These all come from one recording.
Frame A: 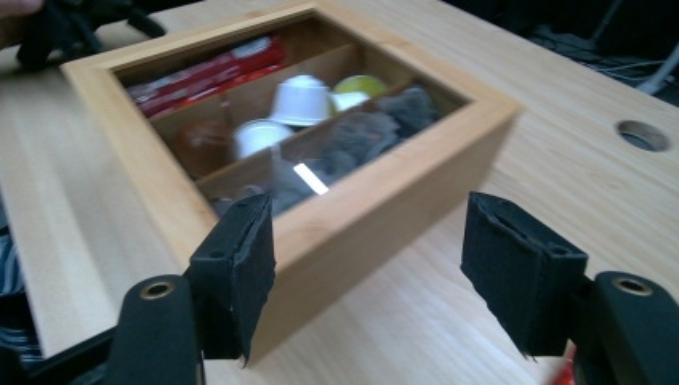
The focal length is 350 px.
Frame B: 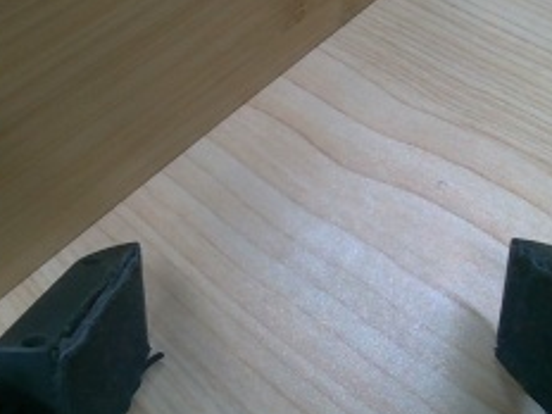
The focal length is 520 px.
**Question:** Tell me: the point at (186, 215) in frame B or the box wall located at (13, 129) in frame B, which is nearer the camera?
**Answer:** the box wall located at (13, 129) in frame B

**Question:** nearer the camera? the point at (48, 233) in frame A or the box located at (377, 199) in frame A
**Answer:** the box located at (377, 199) in frame A

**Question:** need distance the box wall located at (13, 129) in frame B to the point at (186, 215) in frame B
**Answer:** 4.2 cm

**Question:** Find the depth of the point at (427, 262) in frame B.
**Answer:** 11.2 cm

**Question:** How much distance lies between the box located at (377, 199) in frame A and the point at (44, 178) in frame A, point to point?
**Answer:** 29.2 cm

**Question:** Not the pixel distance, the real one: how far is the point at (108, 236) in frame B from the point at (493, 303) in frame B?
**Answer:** 8.5 cm

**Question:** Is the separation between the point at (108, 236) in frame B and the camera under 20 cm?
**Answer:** yep

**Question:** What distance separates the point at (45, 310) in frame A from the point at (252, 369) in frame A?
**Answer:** 14.0 cm

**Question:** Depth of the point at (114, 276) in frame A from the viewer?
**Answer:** 23.6 cm

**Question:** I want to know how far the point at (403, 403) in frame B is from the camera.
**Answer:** 9.6 cm

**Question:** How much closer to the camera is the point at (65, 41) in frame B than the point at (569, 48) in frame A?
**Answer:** 170.5 cm

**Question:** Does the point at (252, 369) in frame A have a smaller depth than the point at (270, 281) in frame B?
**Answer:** nope

